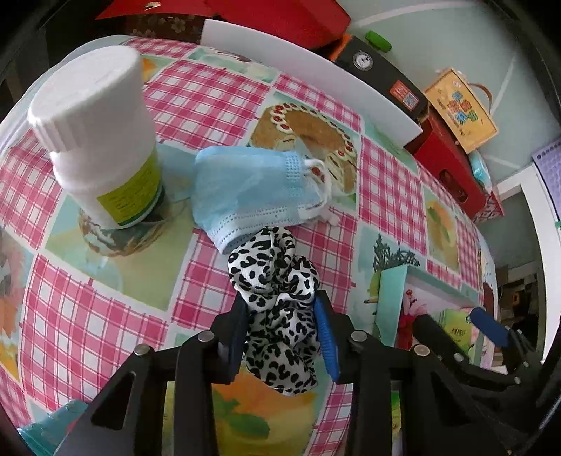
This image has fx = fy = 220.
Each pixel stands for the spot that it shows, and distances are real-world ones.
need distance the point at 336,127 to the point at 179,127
6.6 in
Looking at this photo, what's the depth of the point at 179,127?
5.8 in
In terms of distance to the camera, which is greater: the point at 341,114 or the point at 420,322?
the point at 341,114
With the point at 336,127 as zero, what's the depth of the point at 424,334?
-4.3 in
